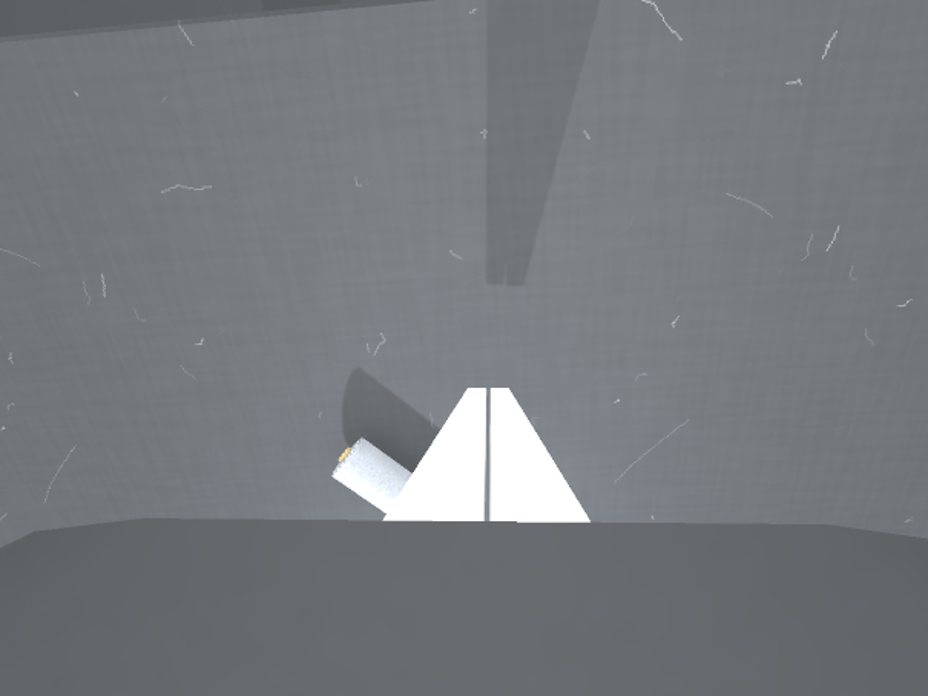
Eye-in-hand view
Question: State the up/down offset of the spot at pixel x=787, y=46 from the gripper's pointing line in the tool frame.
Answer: Go 8.6 centimetres up.

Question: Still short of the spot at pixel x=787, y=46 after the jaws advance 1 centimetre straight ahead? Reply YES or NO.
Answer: YES

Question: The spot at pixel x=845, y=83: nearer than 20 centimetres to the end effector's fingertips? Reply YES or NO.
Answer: YES

